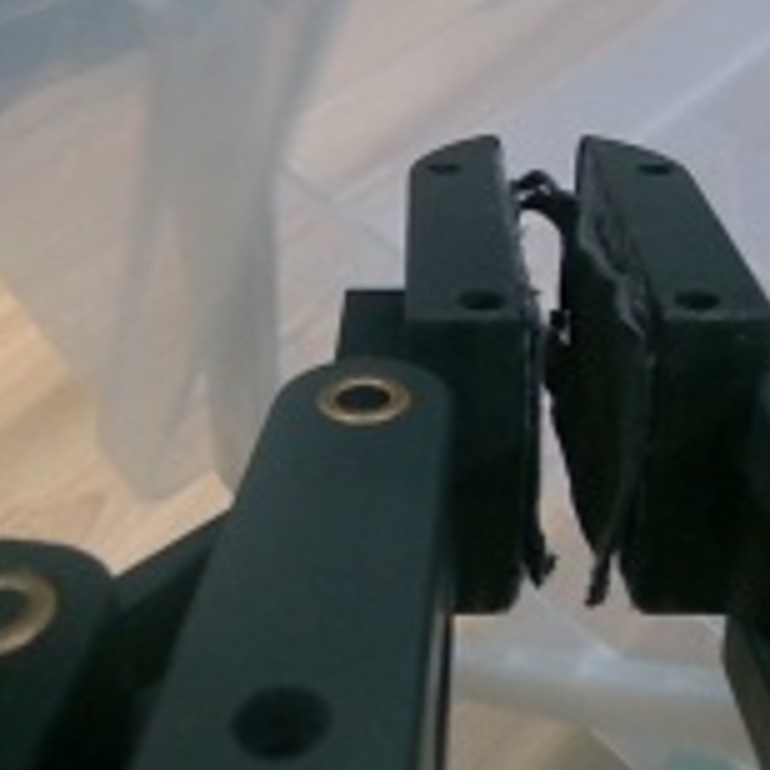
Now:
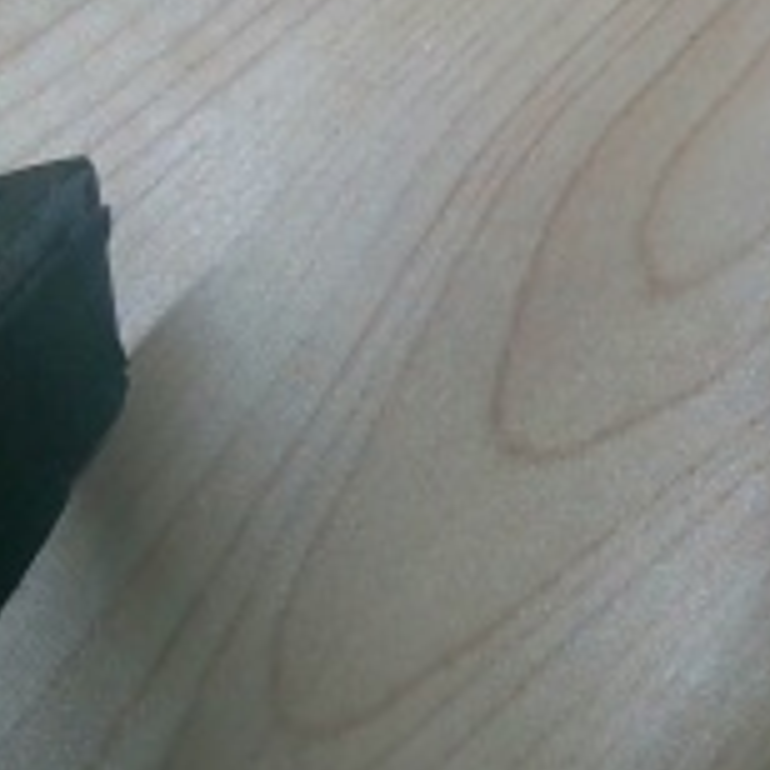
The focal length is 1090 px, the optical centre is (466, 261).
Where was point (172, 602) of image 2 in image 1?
out of view
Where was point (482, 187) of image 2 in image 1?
out of view
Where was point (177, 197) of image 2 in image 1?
out of view
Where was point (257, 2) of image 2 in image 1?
out of view
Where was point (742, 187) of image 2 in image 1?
out of view
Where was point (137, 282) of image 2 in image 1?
out of view
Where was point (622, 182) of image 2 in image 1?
out of view
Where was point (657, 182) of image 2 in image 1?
out of view
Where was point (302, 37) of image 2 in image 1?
out of view
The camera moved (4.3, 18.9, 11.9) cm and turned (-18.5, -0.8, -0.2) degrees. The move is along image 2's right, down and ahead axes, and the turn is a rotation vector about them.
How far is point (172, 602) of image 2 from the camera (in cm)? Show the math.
Match in image 1: out of view, so can't triangulate
Depth by eye ≈ 9.4 cm
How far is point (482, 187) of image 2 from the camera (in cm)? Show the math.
Match in image 1: out of view, so can't triangulate
Depth by eye ≈ 11.0 cm
